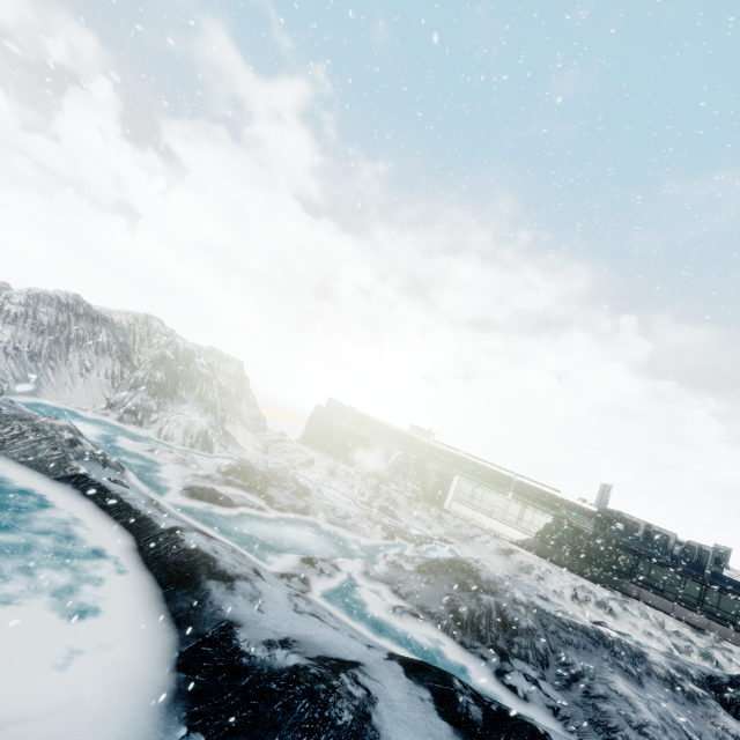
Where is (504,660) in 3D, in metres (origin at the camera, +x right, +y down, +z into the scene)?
(3.70, 7.99, 10.16)

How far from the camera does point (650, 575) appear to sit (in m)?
23.7

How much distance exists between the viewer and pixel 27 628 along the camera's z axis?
5832mm

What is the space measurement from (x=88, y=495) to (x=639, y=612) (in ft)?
89.3

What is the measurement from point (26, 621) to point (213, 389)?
69.7ft

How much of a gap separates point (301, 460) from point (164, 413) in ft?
31.4

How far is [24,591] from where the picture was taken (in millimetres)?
6527

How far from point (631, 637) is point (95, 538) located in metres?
23.0

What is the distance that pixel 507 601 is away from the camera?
1232 centimetres

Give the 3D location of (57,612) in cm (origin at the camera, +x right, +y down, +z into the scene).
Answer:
(-539, 417, 638)

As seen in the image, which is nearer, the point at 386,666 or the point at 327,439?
the point at 386,666

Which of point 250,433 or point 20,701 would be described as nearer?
point 20,701

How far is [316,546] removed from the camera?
47.0ft

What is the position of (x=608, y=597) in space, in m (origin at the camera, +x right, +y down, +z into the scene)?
(14.56, 13.85, 22.56)

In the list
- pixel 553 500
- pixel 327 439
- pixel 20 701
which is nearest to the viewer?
pixel 20 701

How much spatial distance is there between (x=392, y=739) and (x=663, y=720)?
9.32 meters

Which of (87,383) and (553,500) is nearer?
(87,383)

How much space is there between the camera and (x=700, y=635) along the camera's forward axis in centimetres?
2188

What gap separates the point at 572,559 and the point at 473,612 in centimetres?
1803

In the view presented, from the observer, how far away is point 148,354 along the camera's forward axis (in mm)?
25984

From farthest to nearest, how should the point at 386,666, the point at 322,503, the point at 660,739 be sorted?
1. the point at 322,503
2. the point at 660,739
3. the point at 386,666

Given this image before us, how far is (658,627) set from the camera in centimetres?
2034

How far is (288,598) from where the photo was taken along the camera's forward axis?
8789mm
